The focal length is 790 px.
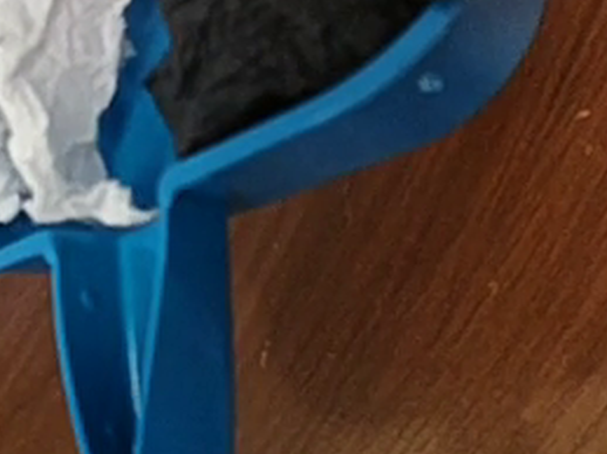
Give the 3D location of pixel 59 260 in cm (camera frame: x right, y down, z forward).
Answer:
(-2.9, 0.4, 9.1)

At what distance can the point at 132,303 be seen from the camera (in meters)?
0.095

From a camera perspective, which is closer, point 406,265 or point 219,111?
point 219,111

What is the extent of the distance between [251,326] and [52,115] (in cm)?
14.3

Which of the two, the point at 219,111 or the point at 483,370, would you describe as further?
the point at 483,370

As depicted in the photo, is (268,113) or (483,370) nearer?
(268,113)

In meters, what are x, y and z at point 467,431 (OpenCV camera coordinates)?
(0.043, 0.052, 0.196)

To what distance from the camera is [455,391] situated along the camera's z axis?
0.199 metres

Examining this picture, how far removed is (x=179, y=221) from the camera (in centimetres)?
8.1

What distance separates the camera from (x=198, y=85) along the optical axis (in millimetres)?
78

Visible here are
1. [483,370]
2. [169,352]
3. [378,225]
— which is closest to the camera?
[169,352]

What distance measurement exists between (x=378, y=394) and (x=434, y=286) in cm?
3.2

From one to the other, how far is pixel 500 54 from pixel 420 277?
13.7 centimetres

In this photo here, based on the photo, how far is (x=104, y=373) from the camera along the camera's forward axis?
0.088m

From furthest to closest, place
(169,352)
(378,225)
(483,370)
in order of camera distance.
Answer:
(378,225) > (483,370) > (169,352)

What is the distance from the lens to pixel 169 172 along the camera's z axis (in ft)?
0.265

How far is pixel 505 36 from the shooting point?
0.074 m

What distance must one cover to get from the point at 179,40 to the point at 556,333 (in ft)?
0.463

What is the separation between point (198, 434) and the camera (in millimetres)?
78

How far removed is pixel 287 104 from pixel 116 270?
0.033 metres

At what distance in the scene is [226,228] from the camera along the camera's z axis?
0.085 meters

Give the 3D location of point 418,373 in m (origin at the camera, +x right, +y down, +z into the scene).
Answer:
(0.031, 0.038, 0.205)

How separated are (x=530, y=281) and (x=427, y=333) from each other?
3.1cm
